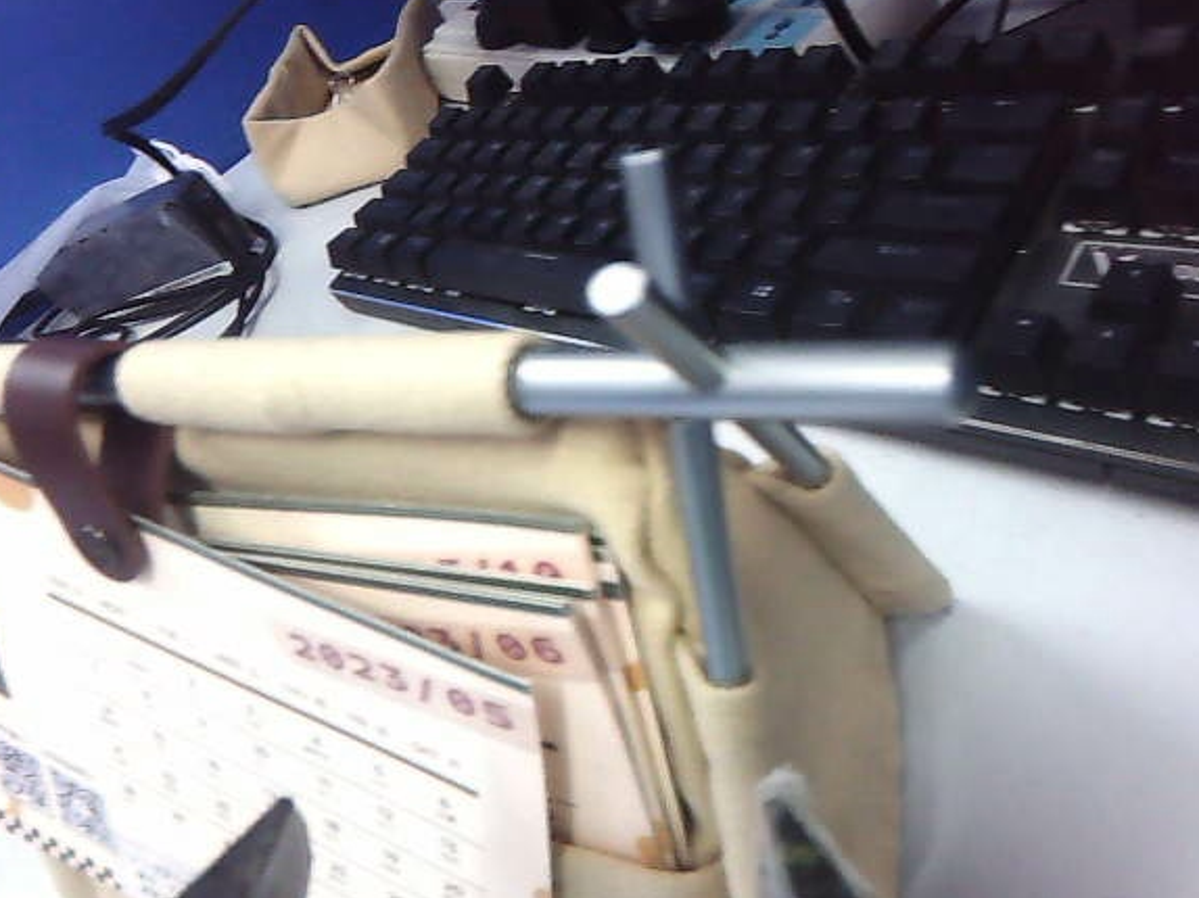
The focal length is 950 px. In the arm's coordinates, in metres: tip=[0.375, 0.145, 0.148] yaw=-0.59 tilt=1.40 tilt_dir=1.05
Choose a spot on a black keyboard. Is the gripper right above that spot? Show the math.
Black keyboard: at (817, 172)
Where the gripper would land: below the picture
Gap right in the picture ≈ 0.045 m
Gap up in the picture ≈ 0.236 m
Picture right, in the arm's axes = (cos(yaw), sin(yaw)) = (cos(-0.59), sin(-0.59)) = (0.831, -0.556)
Picture up, in the arm's axes = (-sin(yaw), cos(yaw)) = (0.556, 0.831)
Move = gap right * picture right + gap up * picture up = 0.045 * (0.831, -0.556) + 0.236 * (0.556, 0.831) = (0.169, 0.171) m
Target = tip + move = (0.375, 0.145) + (0.169, 0.171) = (0.544, 0.316) m
Distance to move = sqrt(0.169^2 + 0.171^2) = 0.240 m
Lined up (within 0.02 m)? 0.240 >= 0.02, so no
